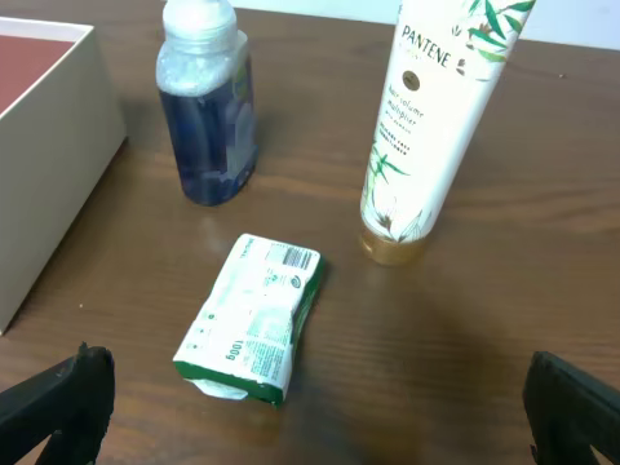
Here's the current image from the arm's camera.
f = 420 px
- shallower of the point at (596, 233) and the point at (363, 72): The point at (596, 233)
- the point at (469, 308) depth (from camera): 26 cm
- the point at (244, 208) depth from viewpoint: 30 cm
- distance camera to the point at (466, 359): 23 cm
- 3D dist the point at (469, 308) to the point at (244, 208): 17 cm
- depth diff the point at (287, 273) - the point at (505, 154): -13 cm
